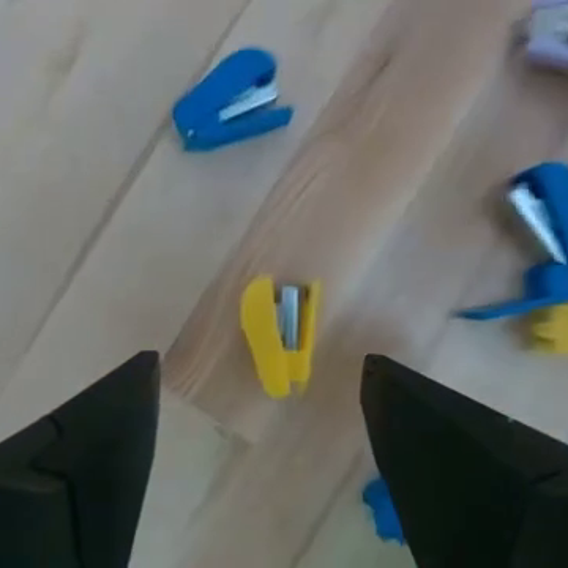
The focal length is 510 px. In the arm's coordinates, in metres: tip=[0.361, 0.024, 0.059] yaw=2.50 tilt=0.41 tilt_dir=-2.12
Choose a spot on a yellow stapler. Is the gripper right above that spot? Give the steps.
Yellow stapler: pixel (278, 310)
Spot straight below the gripper: (252, 351)
Error right in the picture ≈ 0.008 m
Error up in the picture ≈ 0.014 m
Picture right, in the arm's axes = (cos(yaw), sin(yaw)) = (cos(2.50), sin(2.50)) = (-0.801, 0.598)
Picture up, in the arm's axes = (-sin(yaw), cos(yaw)) = (-0.598, -0.801)
Move = error right × picture right + error up × picture up = 0.008 × (-0.801, 0.598) + 0.014 × (-0.598, -0.801) = (-0.015, -0.006) m
New position = tip + move = (0.361, 0.024) + (-0.015, -0.006) = (0.346, 0.018) m
Distance to move = √((-0.015)² + (-0.006)²) = 0.016 m
Lined up (within 0.02 m)? 0.016 < 0.02, so yes
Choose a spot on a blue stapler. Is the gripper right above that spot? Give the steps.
Blue stapler: pixel (224, 112)
Spot straight below the gripper: (252, 351)
Error right in the picture ≈ -0.010 m
Error up in the picture ≈ 0.080 m
Picture right, in the arm's axes = (cos(yaw), sin(yaw)) = (cos(2.50), sin(2.50)) = (-0.801, 0.598)
Picture up, in the arm's axes = (-sin(yaw), cos(yaw)) = (-0.598, -0.801)
Move = error right × picture right + error up × picture up = -0.010 × (-0.801, 0.598) + 0.080 × (-0.598, -0.801) = (-0.040, -0.070) m
New position = tip + move = (0.361, 0.024) + (-0.040, -0.070) = (0.321, -0.046) m
Distance to move = √((-0.040)² + (-0.070)²) = 0.081 m
Lined up (within 0.02 m)? 0.081 ≥ 0.02, so no
